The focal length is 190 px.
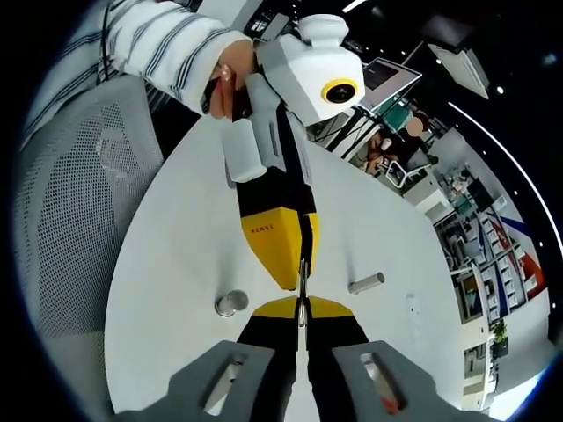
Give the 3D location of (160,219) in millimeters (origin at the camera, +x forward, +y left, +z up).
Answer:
(200, 173, -4)

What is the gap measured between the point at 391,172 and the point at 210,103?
2312 millimetres

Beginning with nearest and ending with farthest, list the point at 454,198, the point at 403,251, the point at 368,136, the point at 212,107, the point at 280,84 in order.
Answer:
the point at 280,84, the point at 212,107, the point at 403,251, the point at 368,136, the point at 454,198

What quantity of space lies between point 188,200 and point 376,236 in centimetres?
41.6

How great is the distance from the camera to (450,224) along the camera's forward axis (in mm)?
3462

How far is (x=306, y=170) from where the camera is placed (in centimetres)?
14.5

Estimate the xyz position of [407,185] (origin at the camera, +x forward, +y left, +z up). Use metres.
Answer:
(3.062, -2.167, 0.588)

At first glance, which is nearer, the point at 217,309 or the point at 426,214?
the point at 217,309

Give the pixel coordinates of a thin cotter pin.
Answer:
(301, 283)

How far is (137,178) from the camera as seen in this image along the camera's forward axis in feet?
0.650

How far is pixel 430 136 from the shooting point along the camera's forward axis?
13.563 ft

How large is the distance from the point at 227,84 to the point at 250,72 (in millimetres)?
24

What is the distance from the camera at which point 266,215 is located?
97 millimetres

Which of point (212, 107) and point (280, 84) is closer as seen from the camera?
point (280, 84)

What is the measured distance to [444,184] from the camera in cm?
313.3

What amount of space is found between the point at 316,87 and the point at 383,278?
10.74 inches

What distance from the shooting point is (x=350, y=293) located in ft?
0.970

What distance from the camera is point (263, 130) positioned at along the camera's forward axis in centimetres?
9.4
